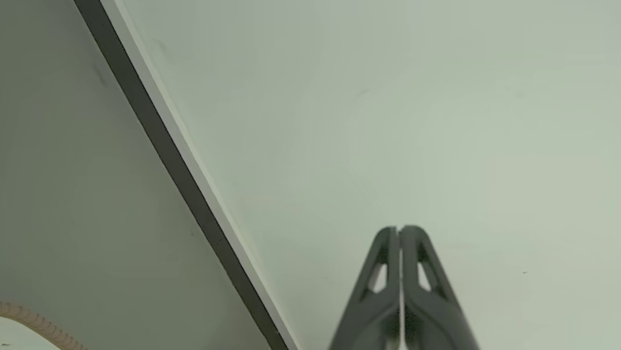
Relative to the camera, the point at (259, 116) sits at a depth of 69.0 centimetres.
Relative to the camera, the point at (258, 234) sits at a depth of 81.5 centimetres.
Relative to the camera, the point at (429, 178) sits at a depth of 66.6 centimetres.
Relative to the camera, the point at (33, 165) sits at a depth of 57.4 centimetres.
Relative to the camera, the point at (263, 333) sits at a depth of 95.2 centimetres.
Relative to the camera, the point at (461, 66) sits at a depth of 57.1 centimetres.
